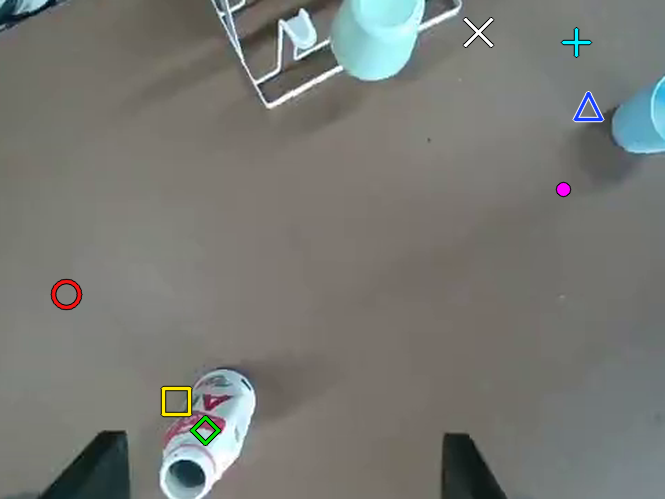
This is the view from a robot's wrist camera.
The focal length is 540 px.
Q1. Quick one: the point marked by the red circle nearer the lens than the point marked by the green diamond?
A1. No.

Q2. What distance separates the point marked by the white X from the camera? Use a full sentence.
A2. The depth of the point marked by the white X is 0.574 m.

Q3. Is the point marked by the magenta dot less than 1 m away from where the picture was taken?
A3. Yes.

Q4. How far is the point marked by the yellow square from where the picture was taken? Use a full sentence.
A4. The distance from the camera to the point marked by the yellow square comes out to 0.562 m.

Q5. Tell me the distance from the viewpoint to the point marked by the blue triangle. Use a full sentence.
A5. The scene depth at the point marked by the blue triangle is 0.583 m.

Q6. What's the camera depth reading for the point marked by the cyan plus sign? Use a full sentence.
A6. Relative to the camera, the point marked by the cyan plus sign sits at a depth of 0.581 m.

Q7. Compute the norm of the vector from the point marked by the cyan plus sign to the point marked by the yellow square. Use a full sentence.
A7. In the real scene, the point marked by the cyan plus sign and the point marked by the yellow square are separated by 0.574 m, point to point.

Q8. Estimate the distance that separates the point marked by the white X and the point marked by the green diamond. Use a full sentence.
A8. In the real scene, the point marked by the white X and the point marked by the green diamond are separated by 0.478 m, point to point.

